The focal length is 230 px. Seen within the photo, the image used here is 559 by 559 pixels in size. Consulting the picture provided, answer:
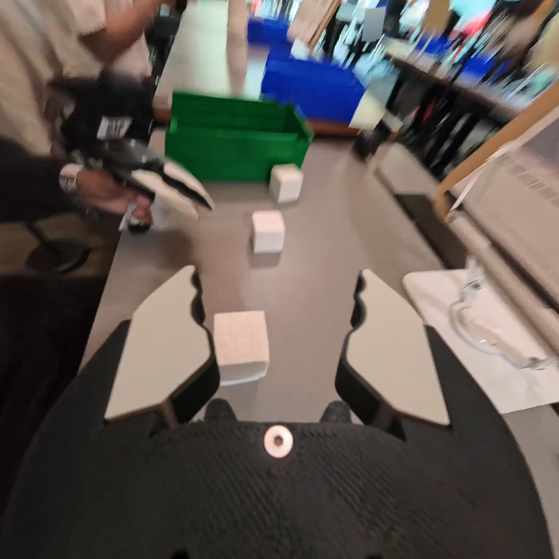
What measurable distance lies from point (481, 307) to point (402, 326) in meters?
0.424

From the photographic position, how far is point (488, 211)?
0.906 ft

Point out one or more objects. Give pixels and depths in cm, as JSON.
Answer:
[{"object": "bin", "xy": [230, 145], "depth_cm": 45.6}, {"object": "single cube", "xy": [267, 231], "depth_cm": 37.6}]

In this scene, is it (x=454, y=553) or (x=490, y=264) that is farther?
(x=490, y=264)

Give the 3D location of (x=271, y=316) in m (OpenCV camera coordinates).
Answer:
(-0.012, 0.054, 0.337)

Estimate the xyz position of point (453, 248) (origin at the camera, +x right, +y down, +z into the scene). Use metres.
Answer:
(0.363, -0.064, 0.490)

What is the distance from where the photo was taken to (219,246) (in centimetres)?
40.6

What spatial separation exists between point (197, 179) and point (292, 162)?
21.0cm

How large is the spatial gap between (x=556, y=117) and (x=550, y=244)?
141 mm

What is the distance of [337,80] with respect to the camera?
2.057 feet

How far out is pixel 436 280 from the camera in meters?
0.423

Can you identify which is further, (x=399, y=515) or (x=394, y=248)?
(x=394, y=248)

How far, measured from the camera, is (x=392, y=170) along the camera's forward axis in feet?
2.184

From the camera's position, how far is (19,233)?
1224 mm

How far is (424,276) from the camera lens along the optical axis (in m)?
0.424

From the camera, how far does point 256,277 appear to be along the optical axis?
14.78 inches

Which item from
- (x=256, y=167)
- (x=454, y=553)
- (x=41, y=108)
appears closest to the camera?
(x=454, y=553)

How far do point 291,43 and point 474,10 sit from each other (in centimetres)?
456.8
